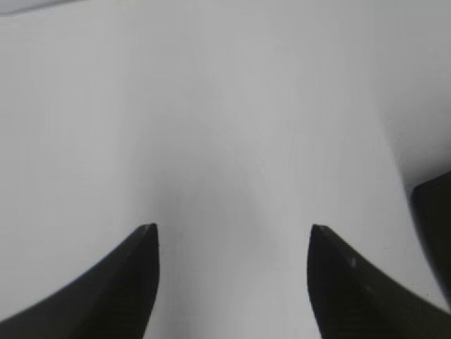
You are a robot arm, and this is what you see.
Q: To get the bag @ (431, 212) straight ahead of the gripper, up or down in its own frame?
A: down
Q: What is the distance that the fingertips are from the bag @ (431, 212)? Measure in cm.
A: about 24.2 cm
